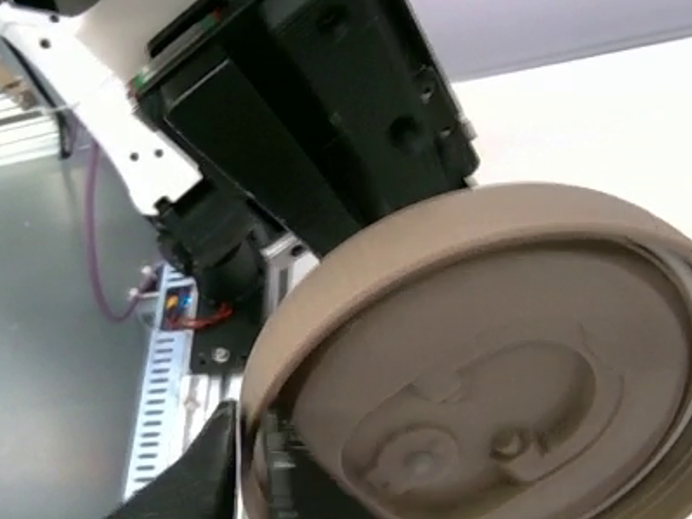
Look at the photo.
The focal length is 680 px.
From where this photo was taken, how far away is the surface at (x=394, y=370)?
15.3 cm.

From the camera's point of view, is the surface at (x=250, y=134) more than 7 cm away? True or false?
True.

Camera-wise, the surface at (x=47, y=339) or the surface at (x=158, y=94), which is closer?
The surface at (x=158, y=94).

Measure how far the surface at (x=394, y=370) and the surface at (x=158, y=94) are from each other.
8.9 cm.

